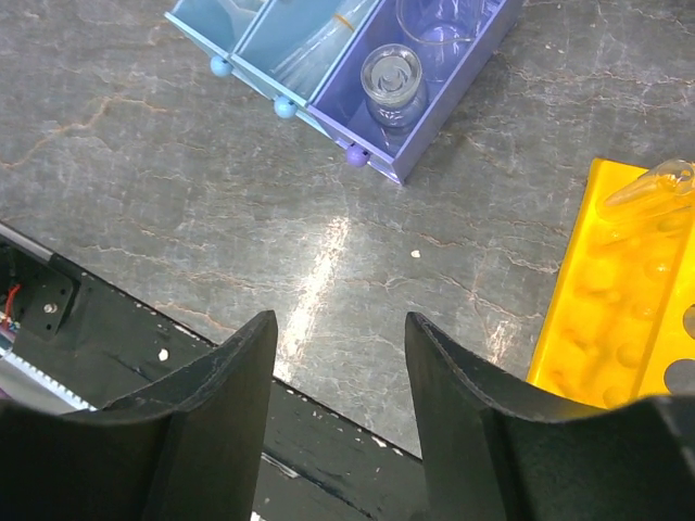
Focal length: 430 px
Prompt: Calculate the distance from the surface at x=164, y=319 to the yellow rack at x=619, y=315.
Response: ~39 centimeters

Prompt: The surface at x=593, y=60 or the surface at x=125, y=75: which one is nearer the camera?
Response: The surface at x=593, y=60

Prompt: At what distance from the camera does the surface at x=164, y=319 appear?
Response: ~41 centimeters

